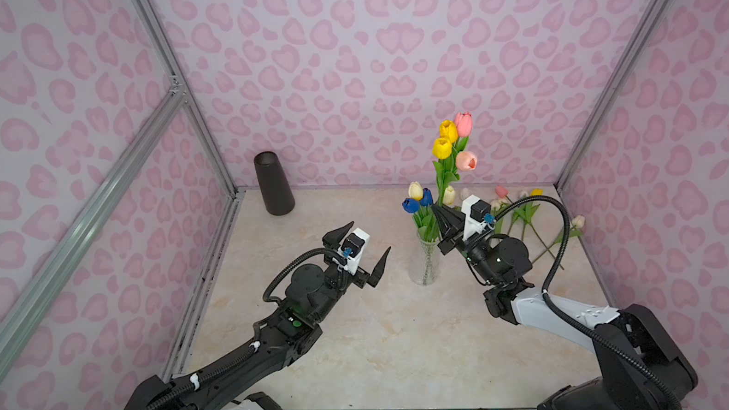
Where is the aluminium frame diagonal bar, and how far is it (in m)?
(175, 101), 0.886 m
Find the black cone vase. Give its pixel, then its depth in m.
(279, 200), 1.119 m
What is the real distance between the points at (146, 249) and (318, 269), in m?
0.52
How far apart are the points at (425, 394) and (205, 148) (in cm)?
94.8
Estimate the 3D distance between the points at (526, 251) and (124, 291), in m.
0.85
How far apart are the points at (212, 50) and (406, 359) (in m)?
0.93
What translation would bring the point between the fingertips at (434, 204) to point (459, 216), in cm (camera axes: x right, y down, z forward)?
4.7, 2.8, -4.0
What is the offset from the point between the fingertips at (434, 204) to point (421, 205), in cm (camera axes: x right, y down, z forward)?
-1.9, 0.1, 6.6
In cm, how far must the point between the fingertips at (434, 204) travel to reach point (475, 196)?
11.7
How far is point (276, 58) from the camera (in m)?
0.92
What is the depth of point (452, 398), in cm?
80.5
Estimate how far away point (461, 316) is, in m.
0.93
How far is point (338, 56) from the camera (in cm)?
91.7
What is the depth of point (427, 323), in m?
0.91
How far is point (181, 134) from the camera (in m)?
0.97
